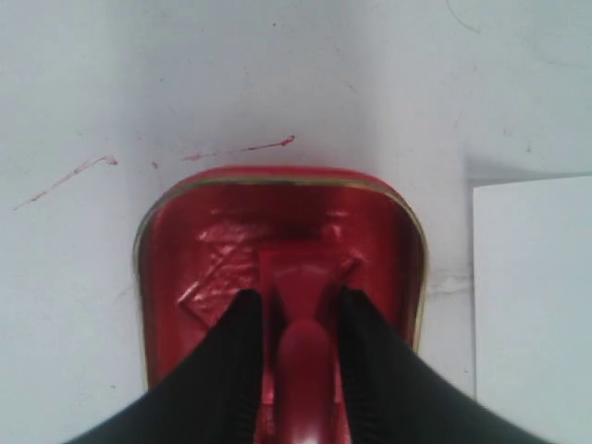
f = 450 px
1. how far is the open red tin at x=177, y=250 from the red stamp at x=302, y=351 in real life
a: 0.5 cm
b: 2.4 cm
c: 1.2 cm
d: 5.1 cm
d
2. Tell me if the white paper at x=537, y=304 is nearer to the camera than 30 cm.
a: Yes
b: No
a
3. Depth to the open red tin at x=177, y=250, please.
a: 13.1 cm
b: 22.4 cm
a
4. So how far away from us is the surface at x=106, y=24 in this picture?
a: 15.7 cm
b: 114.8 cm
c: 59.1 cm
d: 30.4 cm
a
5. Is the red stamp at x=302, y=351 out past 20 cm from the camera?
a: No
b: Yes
a
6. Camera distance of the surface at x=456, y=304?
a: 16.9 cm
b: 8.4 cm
a
